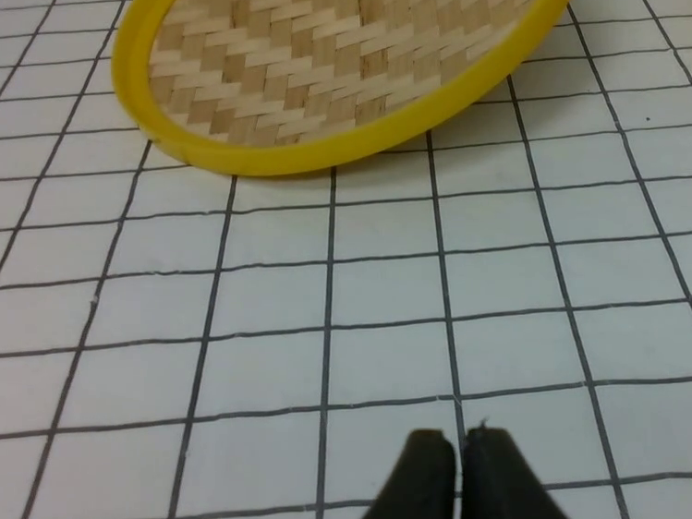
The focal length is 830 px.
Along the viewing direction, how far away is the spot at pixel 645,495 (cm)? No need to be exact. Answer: Approx. 25 cm
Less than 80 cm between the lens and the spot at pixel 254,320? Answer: Yep
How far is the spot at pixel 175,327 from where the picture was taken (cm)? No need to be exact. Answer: Approx. 33 cm
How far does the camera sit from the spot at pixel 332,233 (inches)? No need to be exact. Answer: Approx. 14 in
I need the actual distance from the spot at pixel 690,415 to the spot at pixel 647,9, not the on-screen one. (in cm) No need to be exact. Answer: Approx. 30 cm
